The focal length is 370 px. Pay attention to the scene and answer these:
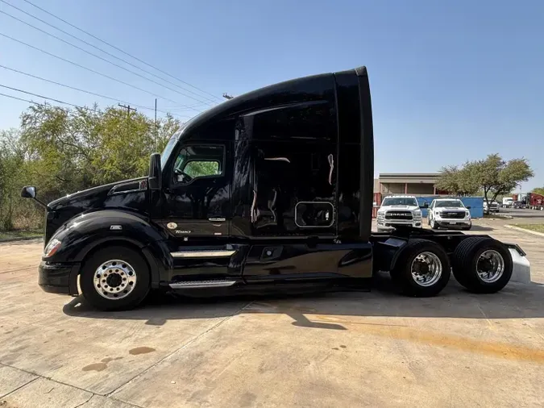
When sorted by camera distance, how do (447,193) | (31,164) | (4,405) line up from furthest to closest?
(447,193)
(31,164)
(4,405)

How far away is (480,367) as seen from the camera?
352 cm

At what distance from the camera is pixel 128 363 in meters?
3.54

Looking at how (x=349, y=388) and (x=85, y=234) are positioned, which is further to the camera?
(x=85, y=234)

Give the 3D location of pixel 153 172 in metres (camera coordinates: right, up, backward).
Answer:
(-1.68, 0.44, -5.32)

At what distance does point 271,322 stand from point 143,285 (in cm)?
187

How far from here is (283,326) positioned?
4.59 m

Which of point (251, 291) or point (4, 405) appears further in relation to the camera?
point (251, 291)

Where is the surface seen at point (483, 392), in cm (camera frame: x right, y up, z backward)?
(172, -153, -305)

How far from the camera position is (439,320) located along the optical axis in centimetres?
487

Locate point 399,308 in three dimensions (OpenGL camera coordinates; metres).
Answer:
(1.84, -1.51, -5.39)

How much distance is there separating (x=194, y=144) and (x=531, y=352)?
479cm

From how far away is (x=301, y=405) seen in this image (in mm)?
2846

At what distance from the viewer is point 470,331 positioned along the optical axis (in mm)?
4461

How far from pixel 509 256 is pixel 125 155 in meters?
20.0

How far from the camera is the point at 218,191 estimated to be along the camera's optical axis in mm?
5441

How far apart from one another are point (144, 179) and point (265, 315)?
2.63 meters

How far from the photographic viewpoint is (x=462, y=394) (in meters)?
3.01

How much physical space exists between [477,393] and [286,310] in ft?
8.79

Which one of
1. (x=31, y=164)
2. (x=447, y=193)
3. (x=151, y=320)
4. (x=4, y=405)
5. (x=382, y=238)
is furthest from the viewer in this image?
(x=447, y=193)

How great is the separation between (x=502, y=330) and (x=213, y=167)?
4.29 metres

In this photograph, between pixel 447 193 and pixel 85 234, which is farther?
pixel 447 193

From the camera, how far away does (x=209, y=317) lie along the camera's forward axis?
4.94 metres
